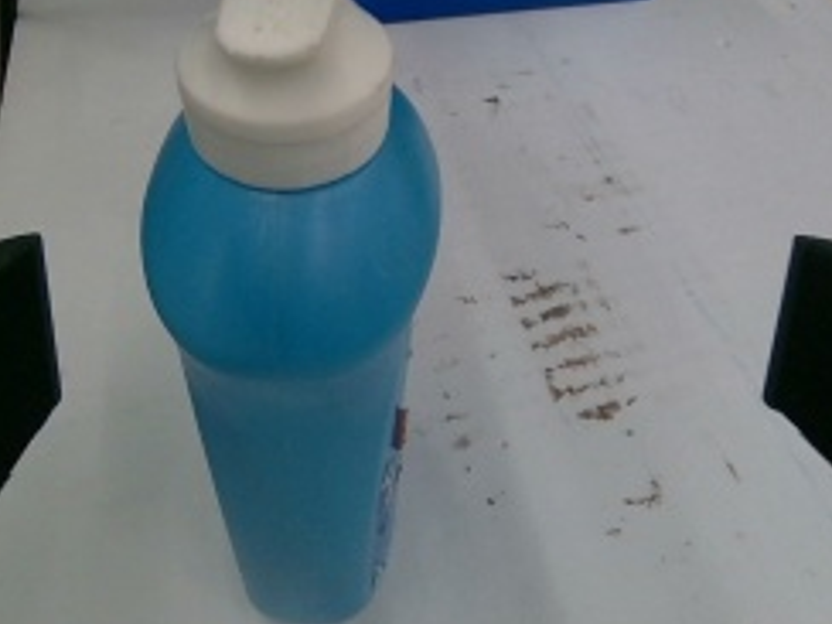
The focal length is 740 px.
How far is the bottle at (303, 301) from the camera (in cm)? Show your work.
True size ≈ 4.2 cm
Opposite edges: (149, 277), (411, 319)
Size in pixels = sqrt((411 - 149)^2 + (319 - 277)^2) = 265 px
Distance from the camera = focal length * true size / size in pixels = 740 * 4.2 / 265 = 11.7 cm
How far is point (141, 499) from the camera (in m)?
0.256
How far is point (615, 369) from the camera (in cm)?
28.8
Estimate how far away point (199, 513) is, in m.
0.253
